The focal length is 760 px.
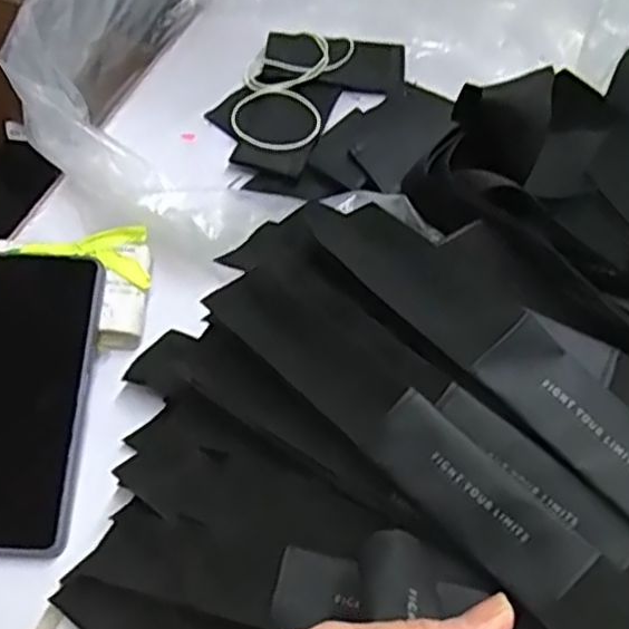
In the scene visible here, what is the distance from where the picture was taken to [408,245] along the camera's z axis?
1.224 feet

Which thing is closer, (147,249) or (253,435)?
(253,435)

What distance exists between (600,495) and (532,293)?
0.341 ft

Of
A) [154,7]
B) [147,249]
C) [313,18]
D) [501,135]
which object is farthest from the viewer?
[313,18]

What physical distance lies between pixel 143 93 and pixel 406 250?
28.0 centimetres

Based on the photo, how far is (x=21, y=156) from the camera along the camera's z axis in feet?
3.717

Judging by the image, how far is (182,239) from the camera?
1.481 ft

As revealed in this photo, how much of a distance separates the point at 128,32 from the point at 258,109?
111 mm

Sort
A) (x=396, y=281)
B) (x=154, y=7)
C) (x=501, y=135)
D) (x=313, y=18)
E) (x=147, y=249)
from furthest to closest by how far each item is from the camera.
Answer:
(x=313, y=18)
(x=154, y=7)
(x=147, y=249)
(x=501, y=135)
(x=396, y=281)

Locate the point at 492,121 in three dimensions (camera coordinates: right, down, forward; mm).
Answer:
(95, -103, 405)

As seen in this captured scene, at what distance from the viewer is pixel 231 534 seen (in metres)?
0.359

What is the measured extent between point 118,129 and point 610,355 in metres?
0.367

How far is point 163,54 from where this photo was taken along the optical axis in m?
0.577

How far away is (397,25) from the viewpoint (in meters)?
0.595

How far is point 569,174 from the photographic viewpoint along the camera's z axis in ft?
1.431

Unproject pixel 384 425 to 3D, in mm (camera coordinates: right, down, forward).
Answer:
(30, 48, 330)

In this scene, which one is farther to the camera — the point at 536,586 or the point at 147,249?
the point at 147,249

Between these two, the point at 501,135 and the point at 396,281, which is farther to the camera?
the point at 501,135

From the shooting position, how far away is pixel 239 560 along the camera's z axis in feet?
1.171

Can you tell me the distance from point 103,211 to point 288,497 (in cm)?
23.3

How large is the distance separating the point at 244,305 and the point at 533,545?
16.7 cm

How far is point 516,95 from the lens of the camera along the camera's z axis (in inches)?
15.93

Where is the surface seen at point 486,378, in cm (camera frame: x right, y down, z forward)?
(7.5, 2.8, 32.9)
